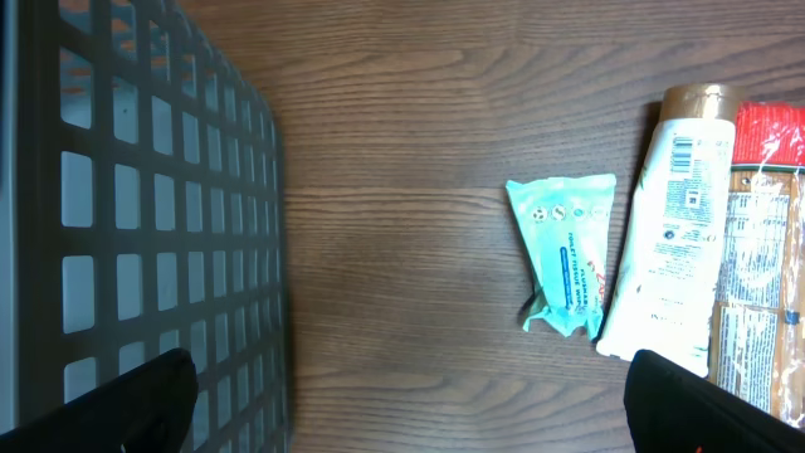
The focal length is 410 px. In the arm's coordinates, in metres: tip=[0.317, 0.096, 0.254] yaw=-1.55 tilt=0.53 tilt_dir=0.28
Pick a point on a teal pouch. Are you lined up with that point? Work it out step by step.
Teal pouch: at (560, 205)
Spot straight below the gripper: (447, 285)
Error right in the picture: about 0.087 m
Error up in the picture: about 0.065 m
Picture right, in the arm's axes = (cos(yaw), sin(yaw)) = (cos(-1.55), sin(-1.55)) = (0.021, -1.000)
Picture up, in the arm's axes = (-sin(yaw), cos(yaw)) = (1.000, 0.021)
Move = error right * picture right + error up * picture up = 0.087 * (0.021, -1.000) + 0.065 * (1.000, 0.021) = (0.067, -0.086) m
Target = tip + move = (0.317, 0.096) + (0.067, -0.086) = (0.384, 0.010) m
Length of the move = sqrt(0.067^2 + (-0.086)^2) = 0.109 m
Lined up (within 0.02 m)? 0.109 >= 0.02, so no
